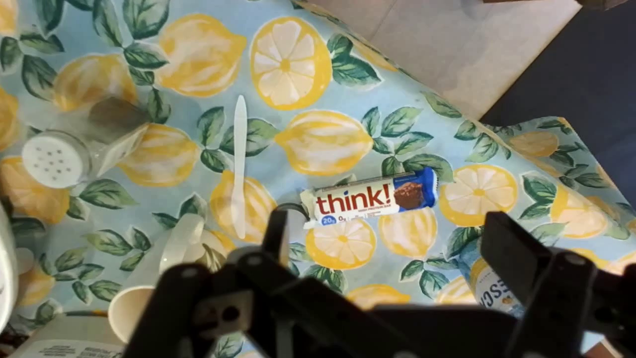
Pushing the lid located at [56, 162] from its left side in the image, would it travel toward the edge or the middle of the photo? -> the middle
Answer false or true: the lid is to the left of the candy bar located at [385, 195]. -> true
